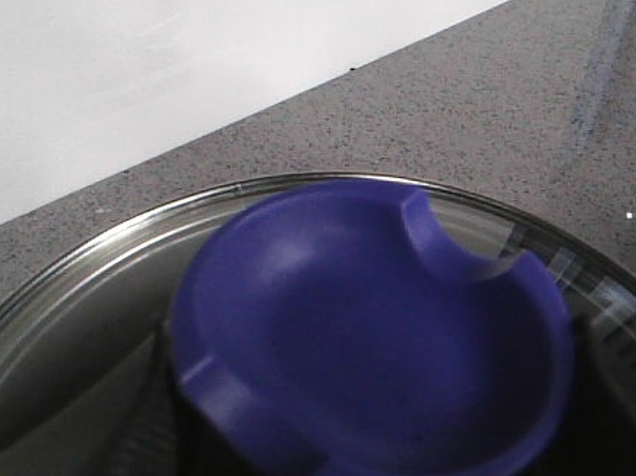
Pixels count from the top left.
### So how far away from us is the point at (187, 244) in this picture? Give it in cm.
19.4 cm

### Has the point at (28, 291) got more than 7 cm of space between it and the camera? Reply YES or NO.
YES

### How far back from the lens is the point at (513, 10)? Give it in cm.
54.2 cm

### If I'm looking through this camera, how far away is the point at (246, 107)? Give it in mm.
438 mm

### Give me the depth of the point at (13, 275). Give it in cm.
35.6 cm

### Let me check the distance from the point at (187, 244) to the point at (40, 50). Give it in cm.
18.9 cm

